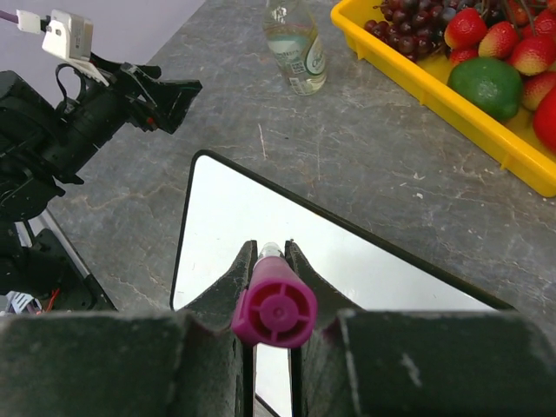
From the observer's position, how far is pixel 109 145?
0.615 m

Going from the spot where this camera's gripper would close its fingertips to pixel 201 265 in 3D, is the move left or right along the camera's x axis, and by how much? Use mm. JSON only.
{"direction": "left", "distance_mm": 75}

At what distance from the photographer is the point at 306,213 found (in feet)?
0.856

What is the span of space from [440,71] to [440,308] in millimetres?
347

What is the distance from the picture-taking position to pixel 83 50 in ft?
1.150

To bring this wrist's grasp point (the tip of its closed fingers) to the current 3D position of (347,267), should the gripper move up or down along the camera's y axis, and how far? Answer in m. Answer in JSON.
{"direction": "down", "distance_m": 0.024}

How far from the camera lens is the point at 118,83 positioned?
38.8 centimetres

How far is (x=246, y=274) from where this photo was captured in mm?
110

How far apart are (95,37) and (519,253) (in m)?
0.784

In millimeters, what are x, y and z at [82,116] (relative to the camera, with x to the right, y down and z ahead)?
(-225, -107, 390)

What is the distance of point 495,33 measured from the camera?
0.361 meters

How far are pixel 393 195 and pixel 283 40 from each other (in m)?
0.233

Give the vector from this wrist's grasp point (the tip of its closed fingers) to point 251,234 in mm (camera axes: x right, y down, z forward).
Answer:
(-20, 4, 152)

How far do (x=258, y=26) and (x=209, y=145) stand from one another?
0.257 meters

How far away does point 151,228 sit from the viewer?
1.644 feet

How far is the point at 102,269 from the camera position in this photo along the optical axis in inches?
19.73

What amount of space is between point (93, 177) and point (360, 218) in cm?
47.1

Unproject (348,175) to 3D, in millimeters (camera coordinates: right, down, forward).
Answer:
(91, -41, 425)

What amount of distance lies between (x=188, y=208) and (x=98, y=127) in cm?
16.2

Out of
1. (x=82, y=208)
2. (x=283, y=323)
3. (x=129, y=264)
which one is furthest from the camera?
(x=82, y=208)

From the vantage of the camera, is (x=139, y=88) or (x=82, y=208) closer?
(x=139, y=88)

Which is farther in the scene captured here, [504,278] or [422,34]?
[422,34]

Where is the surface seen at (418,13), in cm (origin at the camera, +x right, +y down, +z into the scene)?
(17.7, -24.4, 42.0)

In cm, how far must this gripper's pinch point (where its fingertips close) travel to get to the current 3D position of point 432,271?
11.8

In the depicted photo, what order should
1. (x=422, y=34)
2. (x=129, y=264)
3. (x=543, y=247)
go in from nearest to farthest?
(x=543, y=247)
(x=422, y=34)
(x=129, y=264)

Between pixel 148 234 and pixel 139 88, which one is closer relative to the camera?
pixel 139 88

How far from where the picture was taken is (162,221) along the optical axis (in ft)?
1.639
